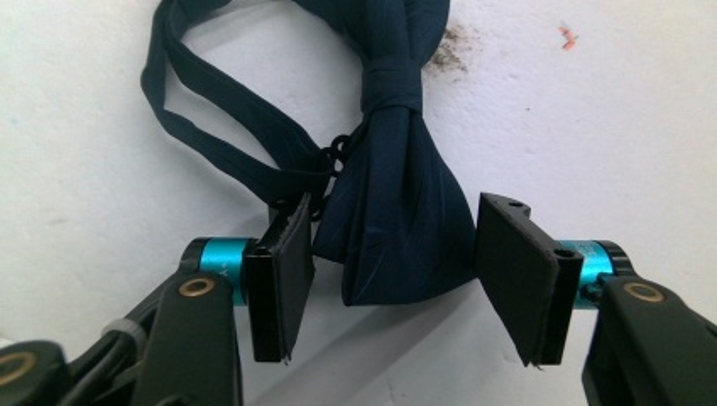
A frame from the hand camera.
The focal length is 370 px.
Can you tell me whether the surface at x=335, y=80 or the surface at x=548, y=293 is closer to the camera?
The surface at x=548, y=293 is nearer the lens.
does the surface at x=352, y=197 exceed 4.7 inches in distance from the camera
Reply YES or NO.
NO
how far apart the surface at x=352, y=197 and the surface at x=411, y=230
Around 0.6 inches.
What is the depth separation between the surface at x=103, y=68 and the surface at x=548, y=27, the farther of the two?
Roughly 1.0 inches.
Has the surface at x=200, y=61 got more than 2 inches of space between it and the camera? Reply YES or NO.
YES
